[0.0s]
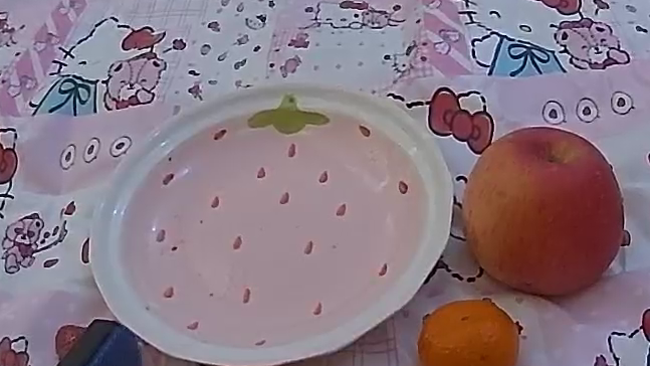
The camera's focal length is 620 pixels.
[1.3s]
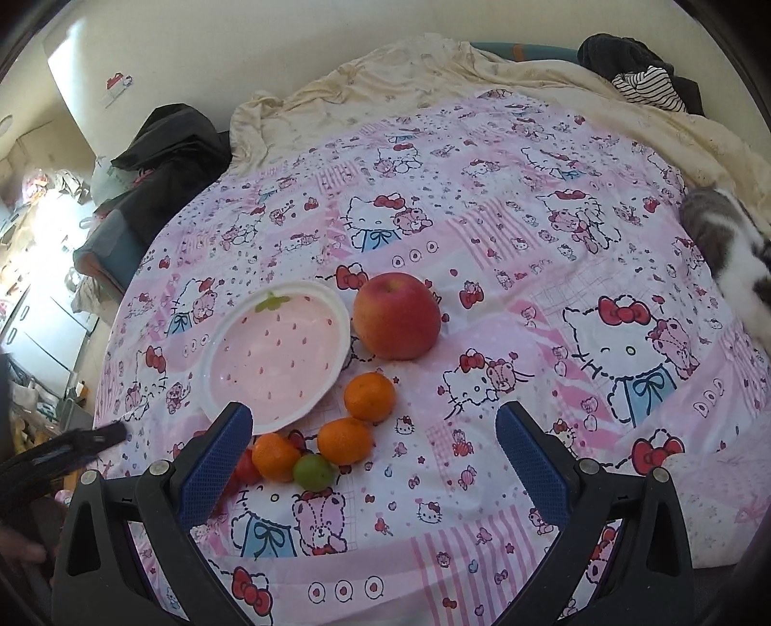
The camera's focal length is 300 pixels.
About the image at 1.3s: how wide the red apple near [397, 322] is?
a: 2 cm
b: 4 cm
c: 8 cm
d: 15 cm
c
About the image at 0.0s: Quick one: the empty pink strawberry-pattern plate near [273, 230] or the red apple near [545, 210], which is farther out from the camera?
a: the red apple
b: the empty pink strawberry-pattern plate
b
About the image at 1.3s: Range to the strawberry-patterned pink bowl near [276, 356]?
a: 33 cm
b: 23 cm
a
